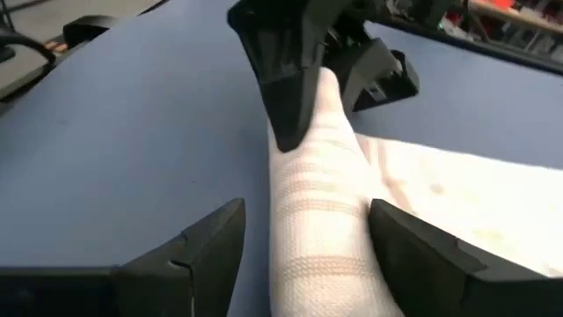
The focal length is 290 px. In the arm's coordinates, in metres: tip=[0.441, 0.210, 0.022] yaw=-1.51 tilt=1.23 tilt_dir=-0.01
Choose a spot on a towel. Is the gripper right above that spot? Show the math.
Towel: pixel (321, 219)
Where the gripper would land: (309, 208)
Offset right in the picture: about 0.001 m
Offset up in the picture: about -0.012 m
Picture right, in the arm's axes = (cos(yaw), sin(yaw)) = (cos(-1.51), sin(-1.51)) = (0.061, -0.998)
Picture up, in the arm's axes = (-sin(yaw), cos(yaw)) = (0.998, 0.061)
Move = offset right * picture right + offset up * picture up = 0.001 * (0.061, -0.998) + (-0.012) * (0.998, 0.061) = (-0.012, -0.002) m
Goal = tip + move = (0.441, 0.210) + (-0.012, -0.002) = (0.429, 0.208) m
Distance to move = sqrt((-0.012)^2 + (-0.002)^2) = 0.012 m
Lined up (within 0.02 m)? 0.012 < 0.02, so yes
